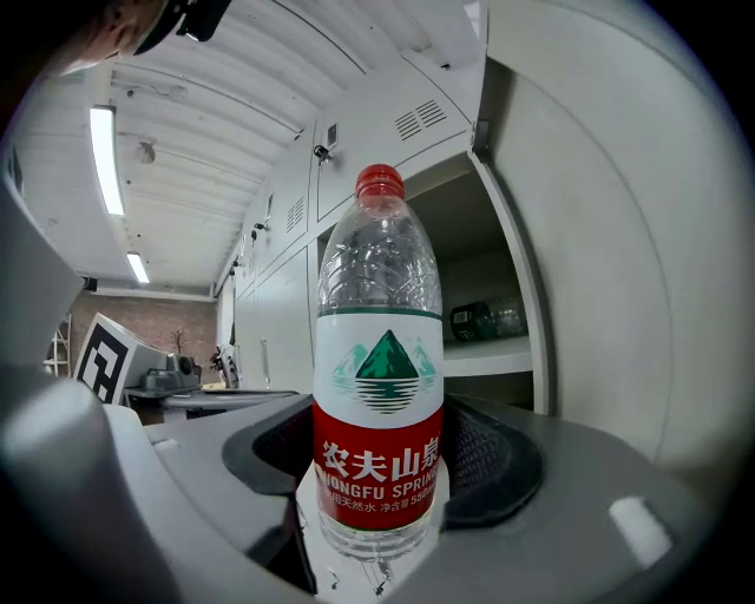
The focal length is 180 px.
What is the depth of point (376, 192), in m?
0.096
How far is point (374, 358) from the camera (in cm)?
6.1
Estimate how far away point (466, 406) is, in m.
0.064
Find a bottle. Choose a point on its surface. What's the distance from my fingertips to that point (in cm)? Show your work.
Where the fingertips would meet: at (367, 387), depth: about 10.7 cm
Bottle: at (380, 355), depth: about 6.1 cm
Ahead = object depth - fingertip depth = 6.1 - 10.7 = -4.6 cm
Right of the fingertips: about 0.8 cm
Down from the fingertips: about -3.5 cm
Distance = sqrt(ahead^2 + right^2 + down^2) = sqrt((-4.6)^2 + 0.8^2 + (-3.5)^2) = 5.8 cm
